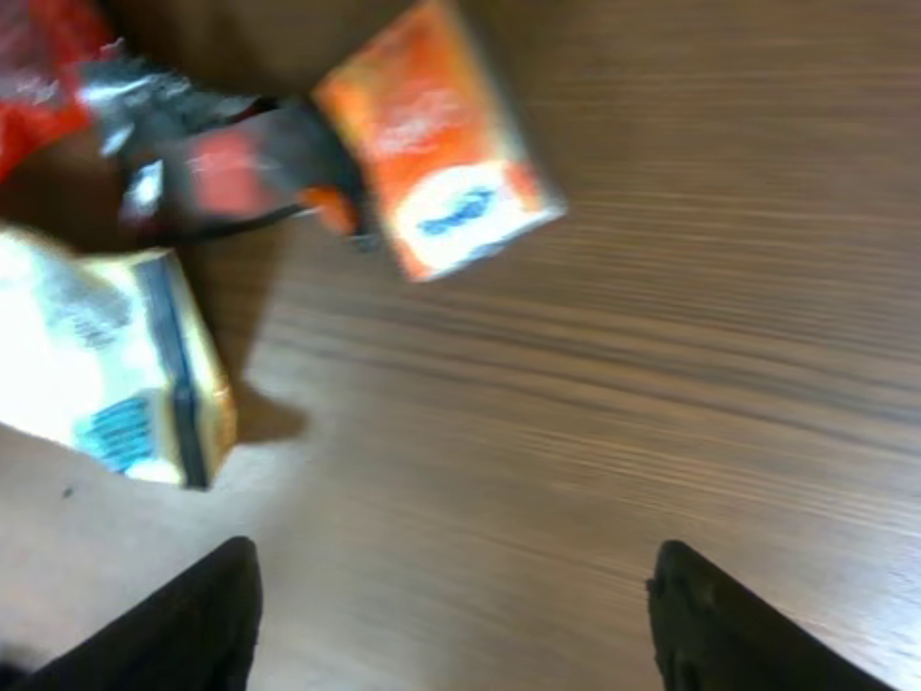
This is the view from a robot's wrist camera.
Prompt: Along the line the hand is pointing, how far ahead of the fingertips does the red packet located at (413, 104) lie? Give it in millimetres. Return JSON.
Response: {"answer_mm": 134}

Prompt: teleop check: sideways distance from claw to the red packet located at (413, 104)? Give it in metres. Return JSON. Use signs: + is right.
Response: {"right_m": -0.013}

